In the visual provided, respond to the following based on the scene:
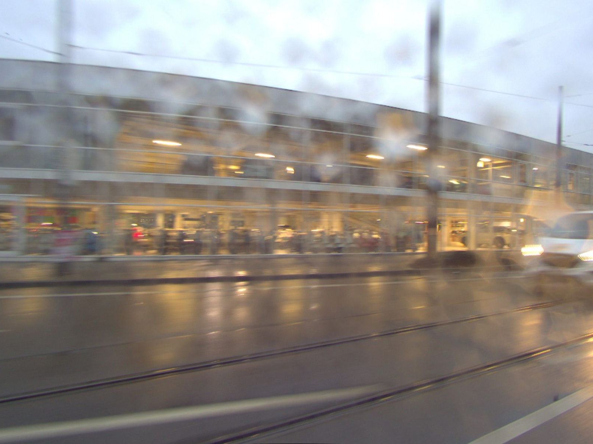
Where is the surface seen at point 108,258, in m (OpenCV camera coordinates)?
(-7.13, 1.34, 13.85)

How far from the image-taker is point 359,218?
2918cm

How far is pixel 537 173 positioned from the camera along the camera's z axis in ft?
101

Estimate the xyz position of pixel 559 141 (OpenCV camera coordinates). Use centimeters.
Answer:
(1844, -544, 2564)

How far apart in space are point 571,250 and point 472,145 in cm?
1488

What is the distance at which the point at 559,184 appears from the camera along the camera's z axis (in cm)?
2599

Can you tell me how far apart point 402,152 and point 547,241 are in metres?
15.7

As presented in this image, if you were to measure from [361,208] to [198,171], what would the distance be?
770cm

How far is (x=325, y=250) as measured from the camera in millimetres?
16584

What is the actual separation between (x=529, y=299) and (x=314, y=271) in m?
5.74

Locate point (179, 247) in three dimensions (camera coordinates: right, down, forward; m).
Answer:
(-4.67, 0.97, 14.56)

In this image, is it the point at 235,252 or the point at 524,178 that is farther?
the point at 524,178

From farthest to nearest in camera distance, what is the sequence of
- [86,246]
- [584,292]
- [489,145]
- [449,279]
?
[489,145]
[86,246]
[449,279]
[584,292]

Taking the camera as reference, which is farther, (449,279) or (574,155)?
(574,155)

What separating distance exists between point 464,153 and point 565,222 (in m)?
15.0

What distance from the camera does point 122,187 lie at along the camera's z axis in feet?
49.5

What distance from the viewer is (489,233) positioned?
70.3 feet

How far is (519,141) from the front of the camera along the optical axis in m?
23.1

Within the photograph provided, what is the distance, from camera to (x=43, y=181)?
580 inches

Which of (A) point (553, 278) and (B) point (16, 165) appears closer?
(A) point (553, 278)

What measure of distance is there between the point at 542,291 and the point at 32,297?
16246 millimetres

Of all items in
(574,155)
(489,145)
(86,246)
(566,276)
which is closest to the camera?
(566,276)

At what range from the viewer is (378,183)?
58.2 feet
